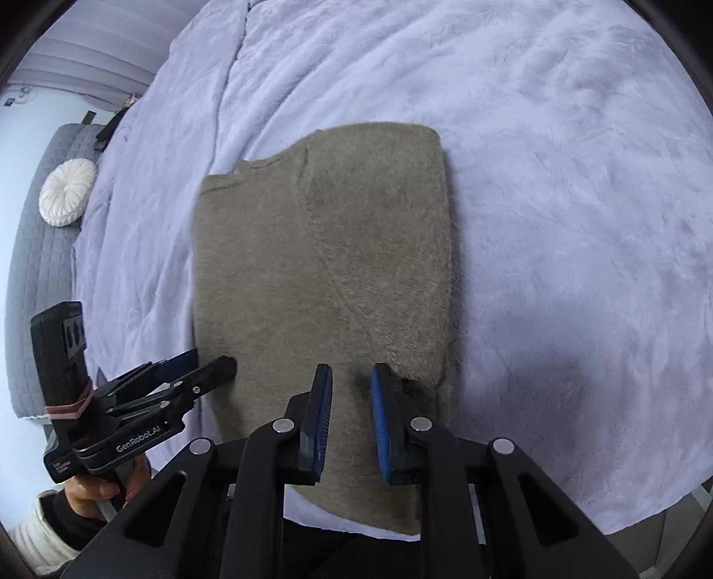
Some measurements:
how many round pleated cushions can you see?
Just one
How far away from the viewer does the blanket at (557, 223) sit (inches)? Number only.
5.0
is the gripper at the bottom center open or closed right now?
Open
Please determine whether point (342, 379) is closer to the camera than point (328, 100). Write 1 for yes and 0 for no.
1
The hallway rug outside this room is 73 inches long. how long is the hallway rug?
The hallway rug is 73 inches long.
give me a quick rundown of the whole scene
A folded brownish-gray piece of fabric lies on a pale lavender, plush-looking cover, with black gripper jaws in front of it. On the left, a hand holds a second black gripper at the edge of the fabric. A gray quilted surface with a round cream cushion is in the background at the left.
